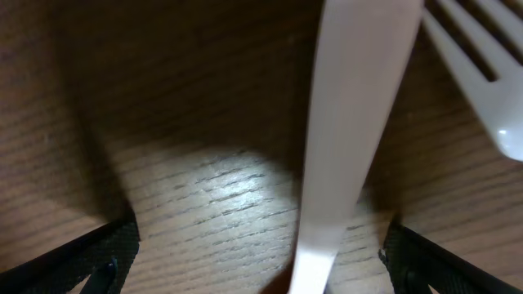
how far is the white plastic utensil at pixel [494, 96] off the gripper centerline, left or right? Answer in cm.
6.3 cm to the right, roughly.
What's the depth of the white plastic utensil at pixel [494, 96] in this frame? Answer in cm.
7.0 cm.
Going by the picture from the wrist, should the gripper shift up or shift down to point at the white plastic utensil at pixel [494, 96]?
Shift up, then it points at the white plastic utensil at pixel [494, 96].
